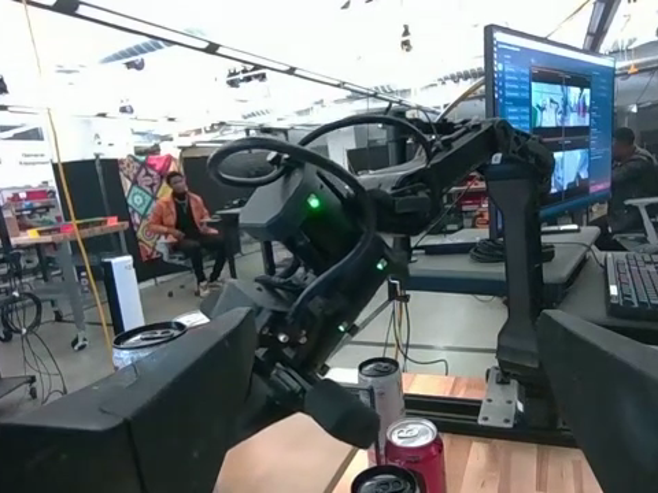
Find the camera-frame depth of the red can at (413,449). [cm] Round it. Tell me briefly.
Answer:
46 centimetres.
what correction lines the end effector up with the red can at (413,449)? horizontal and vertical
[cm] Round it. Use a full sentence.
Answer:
5 centimetres to the right and 29 centimetres down should do it.
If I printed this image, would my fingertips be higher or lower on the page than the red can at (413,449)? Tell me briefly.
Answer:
In the image, the fingertips appear higher than the red can at (413,449).
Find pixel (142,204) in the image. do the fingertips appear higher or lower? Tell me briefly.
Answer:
The fingertips are lower in the image.
